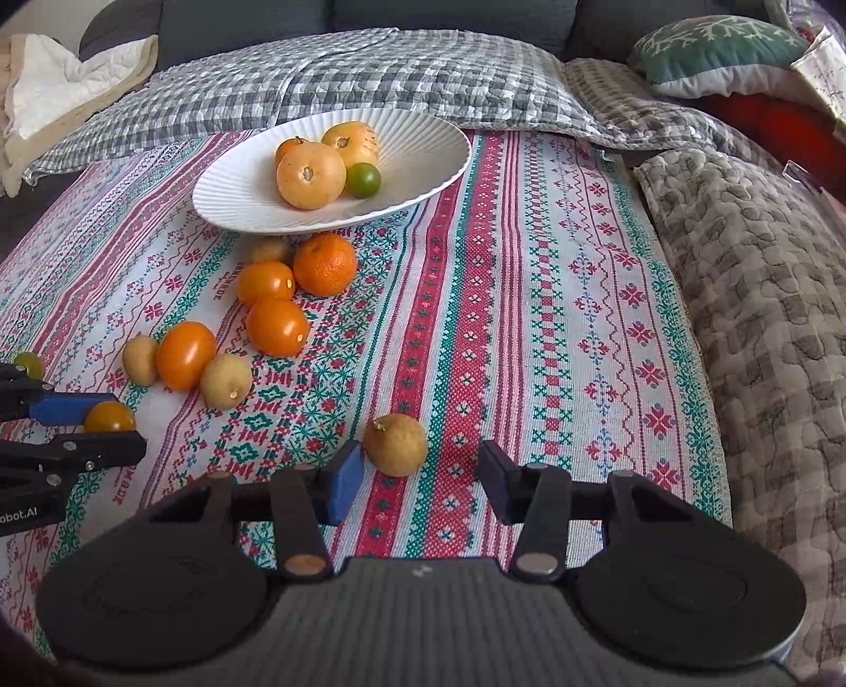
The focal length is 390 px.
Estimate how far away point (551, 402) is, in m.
0.18
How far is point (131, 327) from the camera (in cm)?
21.7
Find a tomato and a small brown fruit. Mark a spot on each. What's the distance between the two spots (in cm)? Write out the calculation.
Tomato: pixel (109, 417), depth ≈ 15.1 cm
Small brown fruit: pixel (396, 444), depth ≈ 15.0 cm
Offset across the image ≈ 14.8 cm
Depth offset = 15.1 - 15.0 = 0.1 cm
Distance = √(offset across the image² + depth offset²) = √(14.8² + 0.1²) = 14.8 cm
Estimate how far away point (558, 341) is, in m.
0.20
